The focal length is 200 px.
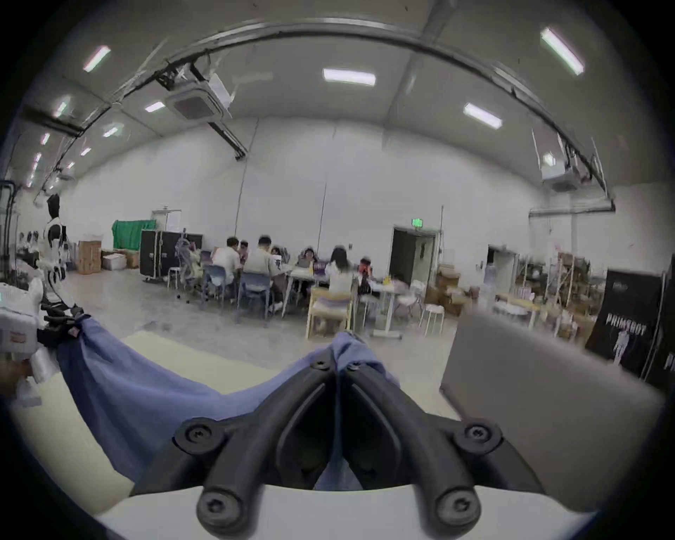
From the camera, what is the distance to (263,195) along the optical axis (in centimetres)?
549.2

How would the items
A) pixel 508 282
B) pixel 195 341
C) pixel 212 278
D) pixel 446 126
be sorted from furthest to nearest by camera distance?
pixel 508 282
pixel 446 126
pixel 212 278
pixel 195 341

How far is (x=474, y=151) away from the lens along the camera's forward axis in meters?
5.395

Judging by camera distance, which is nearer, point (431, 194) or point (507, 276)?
point (431, 194)

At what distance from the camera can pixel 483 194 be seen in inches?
221.14

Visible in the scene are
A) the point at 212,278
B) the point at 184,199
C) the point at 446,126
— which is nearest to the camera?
the point at 212,278

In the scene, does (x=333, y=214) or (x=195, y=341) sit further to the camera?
(x=333, y=214)

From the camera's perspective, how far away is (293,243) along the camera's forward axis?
18.527ft

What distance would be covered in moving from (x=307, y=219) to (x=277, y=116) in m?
3.883

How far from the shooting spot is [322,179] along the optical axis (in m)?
5.491

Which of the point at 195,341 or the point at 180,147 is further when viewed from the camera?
the point at 180,147

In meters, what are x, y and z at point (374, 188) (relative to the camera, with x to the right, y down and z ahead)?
(1.091, -2.406, 5.550)

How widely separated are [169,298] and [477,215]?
8.918 m

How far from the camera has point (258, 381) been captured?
86.1cm

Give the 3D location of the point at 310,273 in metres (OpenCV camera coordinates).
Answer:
(-0.467, 0.058, 3.480)

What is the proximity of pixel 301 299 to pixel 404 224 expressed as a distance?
3662mm

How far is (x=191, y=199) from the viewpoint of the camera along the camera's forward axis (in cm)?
538.9

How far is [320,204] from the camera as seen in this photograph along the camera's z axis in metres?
5.560

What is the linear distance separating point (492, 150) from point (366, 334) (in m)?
7.596

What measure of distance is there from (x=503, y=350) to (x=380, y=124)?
276.68 inches

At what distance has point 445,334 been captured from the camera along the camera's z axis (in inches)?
122.67

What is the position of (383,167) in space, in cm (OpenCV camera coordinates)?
(140.2, -313.1, 549.0)

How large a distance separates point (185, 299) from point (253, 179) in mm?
4084
